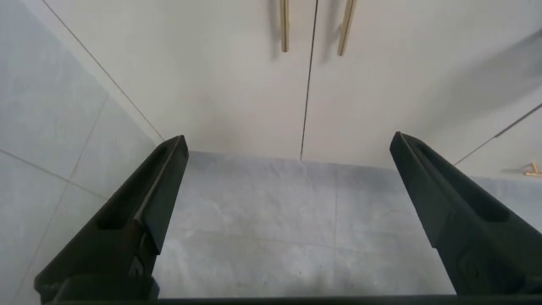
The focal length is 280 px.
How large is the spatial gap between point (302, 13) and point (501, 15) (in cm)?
26.0

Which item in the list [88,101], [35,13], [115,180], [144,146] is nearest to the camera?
[35,13]

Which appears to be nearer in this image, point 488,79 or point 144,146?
point 488,79

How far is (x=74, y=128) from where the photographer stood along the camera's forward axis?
0.53 meters

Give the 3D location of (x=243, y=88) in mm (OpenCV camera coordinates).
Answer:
(-53, -139, 548)

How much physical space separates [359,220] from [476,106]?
1.547 feet

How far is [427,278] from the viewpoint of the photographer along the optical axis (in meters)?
0.77

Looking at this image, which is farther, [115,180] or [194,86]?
[115,180]

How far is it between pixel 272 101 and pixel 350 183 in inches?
18.64

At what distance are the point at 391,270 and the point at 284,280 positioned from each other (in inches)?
12.38

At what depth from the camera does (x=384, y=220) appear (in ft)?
2.81

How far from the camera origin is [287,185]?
92.4 cm

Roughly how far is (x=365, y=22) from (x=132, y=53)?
0.40 meters

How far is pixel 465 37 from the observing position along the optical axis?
382mm

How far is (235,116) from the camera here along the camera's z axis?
2.118 ft

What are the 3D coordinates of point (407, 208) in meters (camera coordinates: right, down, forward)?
(0.441, 0.163, 0.866)

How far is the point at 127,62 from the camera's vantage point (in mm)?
511

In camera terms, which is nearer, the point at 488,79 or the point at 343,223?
the point at 488,79

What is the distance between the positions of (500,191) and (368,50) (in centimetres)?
81.5

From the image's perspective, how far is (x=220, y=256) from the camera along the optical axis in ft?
2.75

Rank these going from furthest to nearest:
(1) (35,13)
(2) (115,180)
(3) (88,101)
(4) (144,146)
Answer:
(4) (144,146)
(2) (115,180)
(3) (88,101)
(1) (35,13)

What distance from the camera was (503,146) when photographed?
0.63m

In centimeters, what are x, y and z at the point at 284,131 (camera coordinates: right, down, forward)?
(3.7, -6.5, 68.6)
